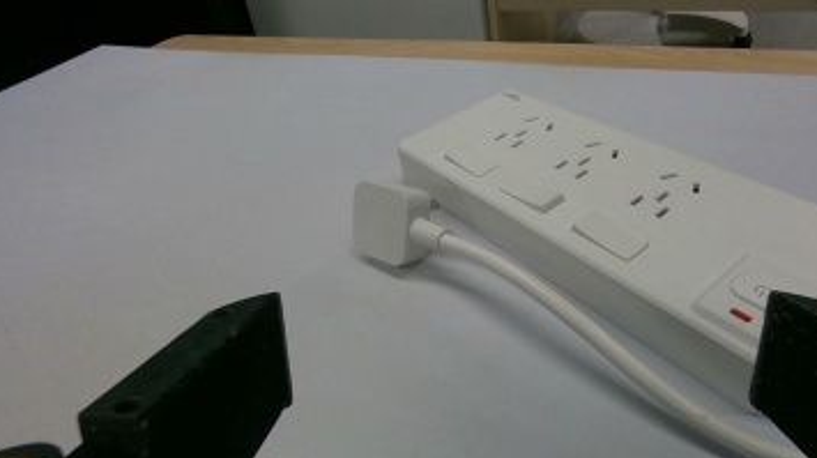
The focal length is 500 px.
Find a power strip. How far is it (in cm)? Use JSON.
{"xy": [661, 235], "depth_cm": 19.8}
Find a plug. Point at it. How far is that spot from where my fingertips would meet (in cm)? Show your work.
Where the fingertips would meet: pixel (512, 305), depth ≈ 11.2 cm
Plug: pixel (390, 205), depth ≈ 22.3 cm
Forward = object depth - fingertip depth = 22.3 - 11.2 = 11.1 cm
Right of the fingertips ≈ -4.6 cm
Down from the fingertips ≈ -3.8 cm
Total distance = √(forward² + right² + down²) = √(11.1² + (-4.6)² + (-3.8)²) = 12.6 cm
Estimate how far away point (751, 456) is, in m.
0.15
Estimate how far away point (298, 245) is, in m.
0.26
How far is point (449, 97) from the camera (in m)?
0.36
